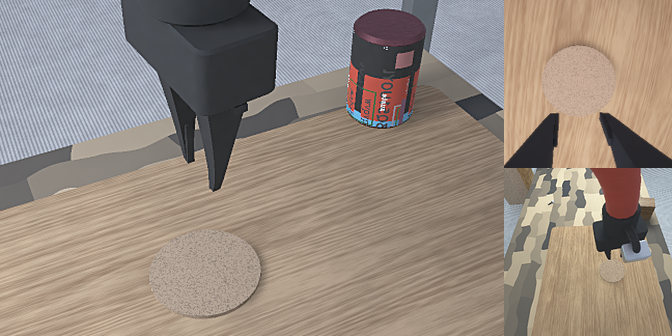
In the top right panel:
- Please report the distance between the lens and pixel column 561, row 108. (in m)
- 0.268 m.
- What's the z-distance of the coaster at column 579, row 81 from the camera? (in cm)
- 25.7 cm.
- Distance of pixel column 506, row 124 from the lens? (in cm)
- 27.6 cm.
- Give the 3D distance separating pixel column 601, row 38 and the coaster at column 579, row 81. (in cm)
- 6.1 cm.
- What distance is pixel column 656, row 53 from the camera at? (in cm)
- 25.6 cm.
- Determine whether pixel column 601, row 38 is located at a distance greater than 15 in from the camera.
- No.
